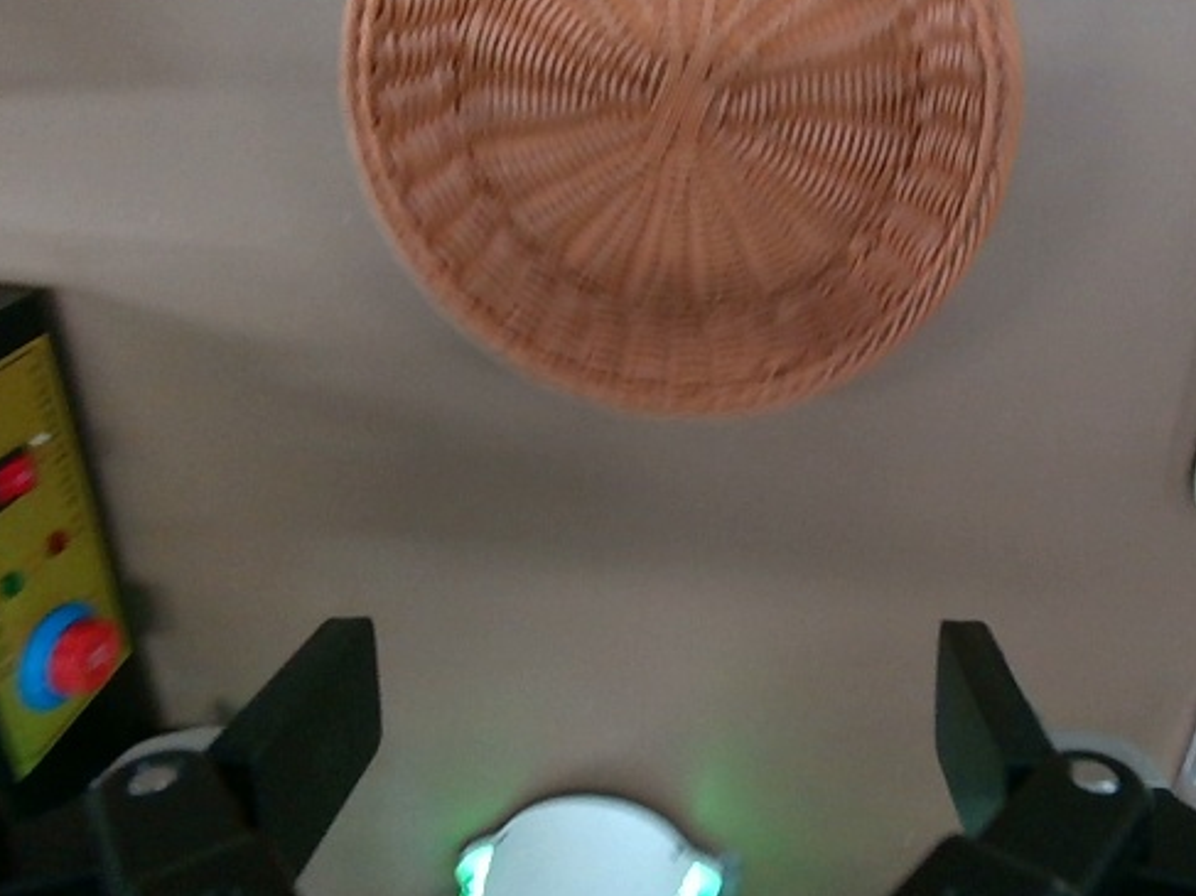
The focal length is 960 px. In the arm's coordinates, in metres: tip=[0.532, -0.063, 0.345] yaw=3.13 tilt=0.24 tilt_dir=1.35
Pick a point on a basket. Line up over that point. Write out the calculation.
Basket: pixel (681, 69)
Where the gripper would land: (740, 173)
Gap right in the picture: about -0.028 m
Gap up in the picture: about 0.050 m
Picture right, in the arm's axes = (cos(yaw), sin(yaw)) = (cos(3.13), sin(3.13)) = (-1.000, 0.012)
Picture up, in the arm's axes = (-sin(yaw), cos(yaw)) = (-0.012, -1.000)
Move = gap right * picture right + gap up * picture up = -0.028 * (-1.000, 0.012) + 0.050 * (-0.012, -1.000) = (0.027, -0.050) m
Goal = tip + move = (0.532, -0.063) + (0.027, -0.050) = (0.559, -0.113) m
Distance to move = sqrt(0.027^2 + (-0.050)^2) = 0.057 m
Lined up already (within 0.02 m)? 0.057 >= 0.02, so no
